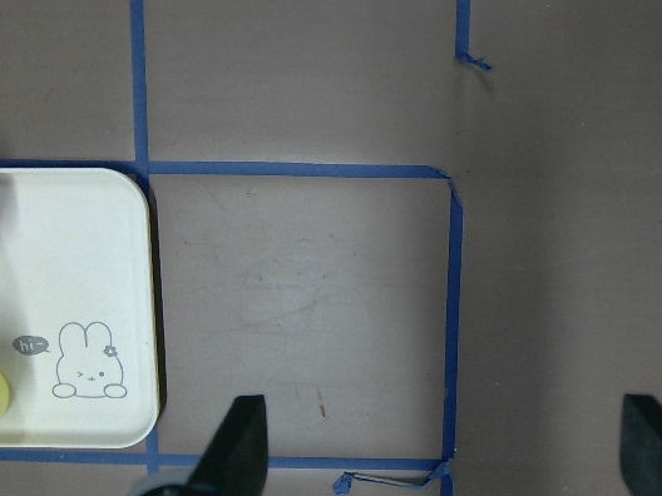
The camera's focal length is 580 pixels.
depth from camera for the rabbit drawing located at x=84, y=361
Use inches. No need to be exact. 18 in.
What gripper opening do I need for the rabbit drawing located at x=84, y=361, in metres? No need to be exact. 0.05 m.
